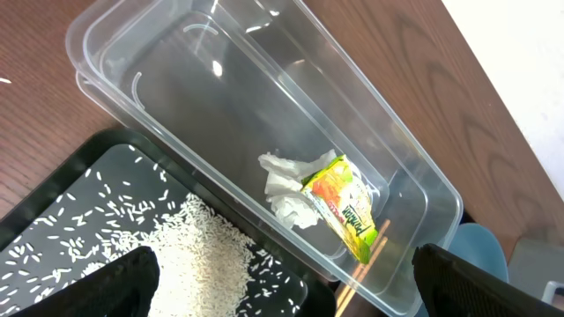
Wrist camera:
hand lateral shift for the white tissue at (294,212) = Right 1cm.
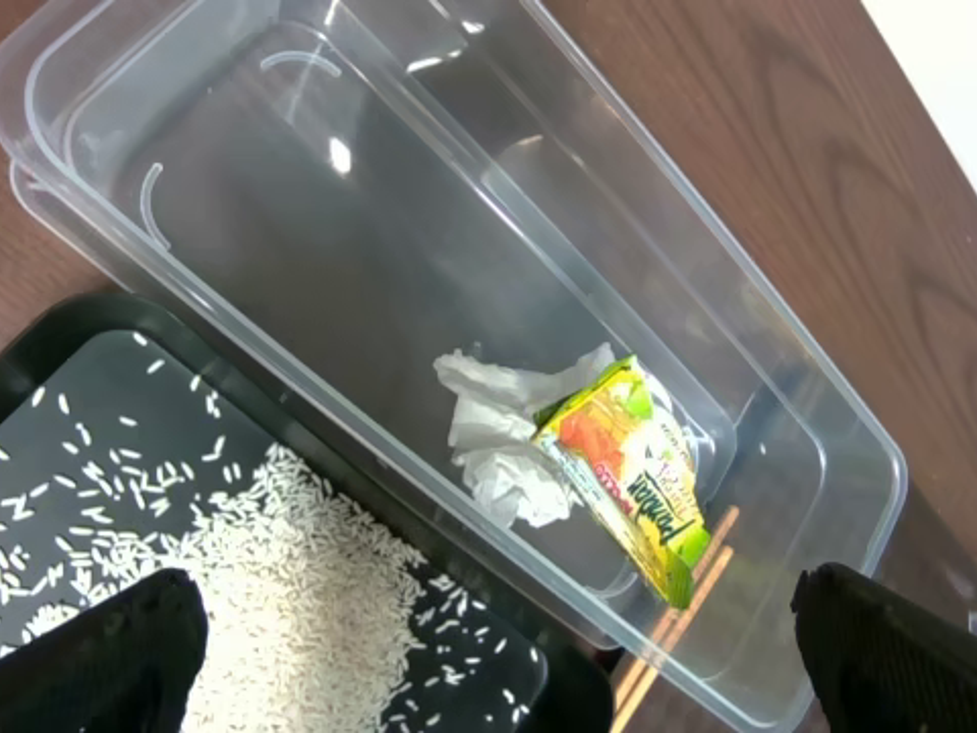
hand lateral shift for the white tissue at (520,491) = Right 1cm.
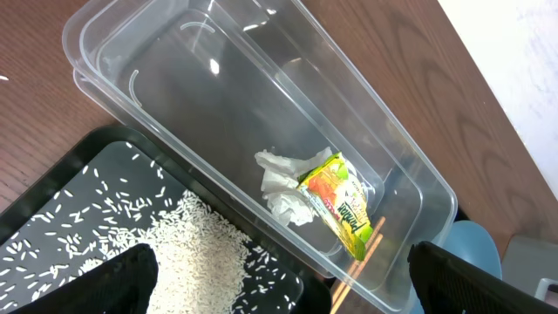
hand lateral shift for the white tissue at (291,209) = Right 1cm.
